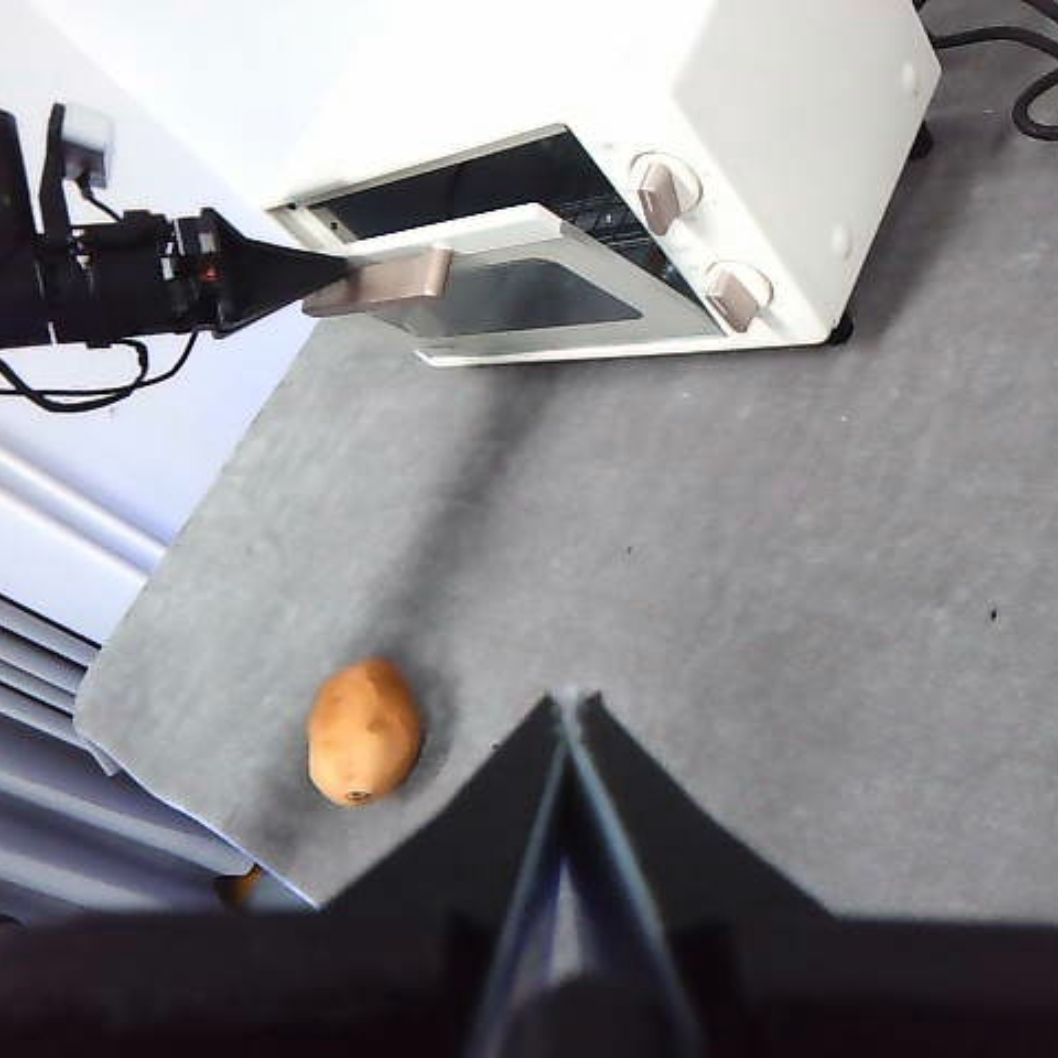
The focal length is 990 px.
**Question:** Tell me the width of the yellow fruit near (x=366, y=728) in the real world.
A. 6.3 cm
B. 0.8 cm
C. 1.6 cm
D. 3.1 cm
**Answer:** A

